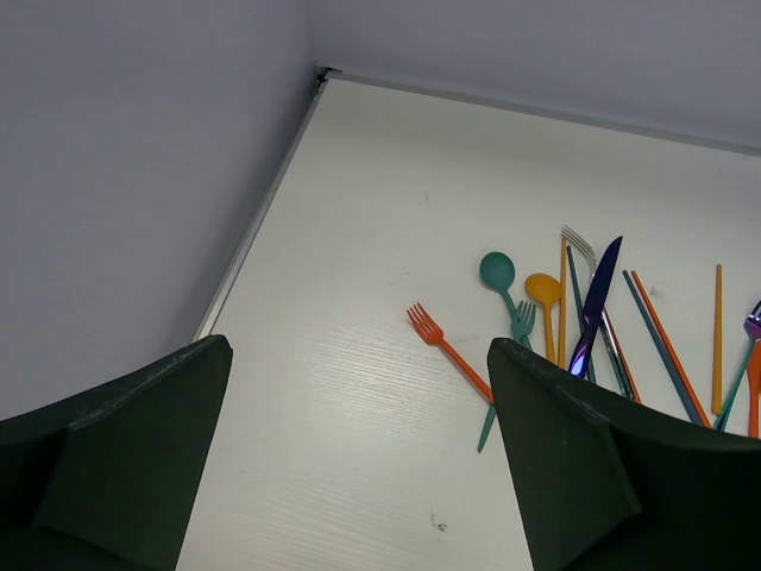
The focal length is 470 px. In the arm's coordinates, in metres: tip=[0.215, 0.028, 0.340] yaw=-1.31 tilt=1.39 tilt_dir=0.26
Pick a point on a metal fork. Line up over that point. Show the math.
Metal fork: pixel (611, 342)
Going straight down, the gripper lands at: (373, 479)
Gap right in the image ≈ 0.253 m
Gap up in the image ≈ 0.134 m
Image right, in the arm's axes = (cos(yaw), sin(yaw)) = (cos(-1.31), sin(-1.31)) = (0.258, -0.966)
Image up, in the arm's axes = (-sin(yaw), cos(yaw)) = (0.966, 0.258)
Move = gap right × image right + gap up × image up = 0.253 × (0.258, -0.966) + 0.134 × (0.966, 0.258) = (0.195, -0.210) m
Goal = tip + move = (0.215, 0.028) + (0.195, -0.210) = (0.410, -0.182) m
Length of the move = √(0.195² + (-0.210)²) = 0.287 m
Lined up before moving (within 0.02 m)? 0.287 ≥ 0.02, so no
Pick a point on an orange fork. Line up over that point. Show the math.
Orange fork: pixel (426, 327)
Going straight down, the gripper lands at: (373, 479)
Gap right in the image ≈ 0.057 m
Gap up in the image ≈ 0.156 m
Image right, in the arm's axes = (cos(yaw), sin(yaw)) = (cos(-1.31), sin(-1.31)) = (0.258, -0.966)
Image up, in the arm's axes = (-sin(yaw), cos(yaw)) = (0.966, 0.258)
Move = gap right × image right + gap up × image up = 0.057 × (0.258, -0.966) + 0.156 × (0.966, 0.258) = (0.165, -0.015) m
Goal = tip + move = (0.215, 0.028) + (0.165, -0.015) = (0.380, 0.013) m
Length of the move = √(0.165² + (-0.015)²) = 0.166 m
Lined up before moving (within 0.02 m)? 0.166 ≥ 0.02, so no
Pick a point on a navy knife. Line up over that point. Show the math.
Navy knife: pixel (601, 282)
Going straight down, the gripper lands at: (373, 479)
Gap right in the image ≈ 0.253 m
Gap up in the image ≈ 0.202 m
Image right, in the arm's axes = (cos(yaw), sin(yaw)) = (cos(-1.31), sin(-1.31)) = (0.258, -0.966)
Image up, in the arm's axes = (-sin(yaw), cos(yaw)) = (0.966, 0.258)
Move = gap right × image right + gap up × image up = 0.253 × (0.258, -0.966) + 0.202 × (0.966, 0.258) = (0.260, -0.192) m
Goal = tip + move = (0.215, 0.028) + (0.260, -0.192) = (0.475, -0.164) m
Length of the move = √(0.260² + (-0.192)²) = 0.323 m
Lined up before moving (within 0.02 m)? 0.323 ≥ 0.02, so no
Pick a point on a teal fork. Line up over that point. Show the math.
Teal fork: pixel (524, 318)
Going straight down, the gripper lands at: (373, 479)
Gap right in the image ≈ 0.166 m
Gap up in the image ≈ 0.166 m
Image right, in the arm's axes = (cos(yaw), sin(yaw)) = (cos(-1.31), sin(-1.31)) = (0.258, -0.966)
Image up, in the arm's axes = (-sin(yaw), cos(yaw)) = (0.966, 0.258)
Move = gap right × image right + gap up × image up = 0.166 × (0.258, -0.966) + 0.166 × (0.966, 0.258) = (0.203, -0.118) m
Goal = tip + move = (0.215, 0.028) + (0.203, -0.118) = (0.418, -0.090) m
Length of the move = √(0.203² + (-0.118)²) = 0.235 m
Lined up before moving (within 0.02 m)? 0.235 ≥ 0.02, so no
